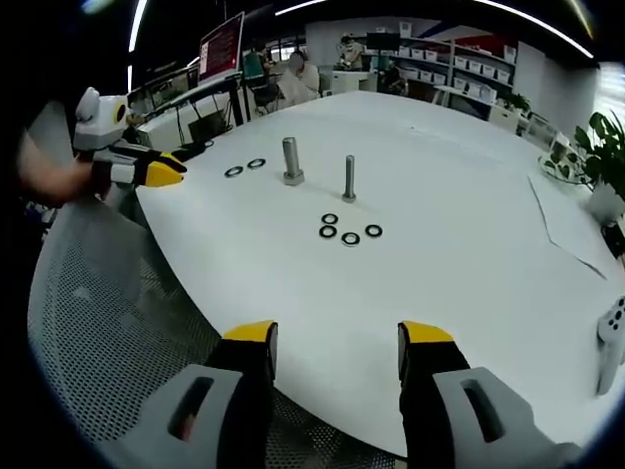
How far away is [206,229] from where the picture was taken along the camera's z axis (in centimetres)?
25.4

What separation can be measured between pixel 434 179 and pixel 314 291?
25.7 centimetres

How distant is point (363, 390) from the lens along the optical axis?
0.382ft

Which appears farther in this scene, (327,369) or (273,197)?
(273,197)

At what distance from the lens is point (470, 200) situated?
0.245 metres

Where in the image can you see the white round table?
[445,193]

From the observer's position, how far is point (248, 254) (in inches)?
8.55

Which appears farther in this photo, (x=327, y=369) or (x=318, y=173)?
(x=318, y=173)

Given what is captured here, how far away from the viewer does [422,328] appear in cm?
8.8

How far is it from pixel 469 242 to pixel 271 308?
224 mm

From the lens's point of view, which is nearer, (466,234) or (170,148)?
(466,234)

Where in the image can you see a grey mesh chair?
(105, 302)

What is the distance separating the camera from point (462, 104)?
2.678 meters

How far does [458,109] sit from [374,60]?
6.113ft

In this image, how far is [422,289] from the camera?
167mm

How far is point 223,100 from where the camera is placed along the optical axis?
67.26 inches

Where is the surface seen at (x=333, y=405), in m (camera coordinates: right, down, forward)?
(0.012, 0.120, 0.111)

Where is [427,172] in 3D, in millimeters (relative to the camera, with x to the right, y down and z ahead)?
(189, -103, 302)

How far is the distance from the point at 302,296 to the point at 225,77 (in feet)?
2.267

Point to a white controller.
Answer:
(615, 343)
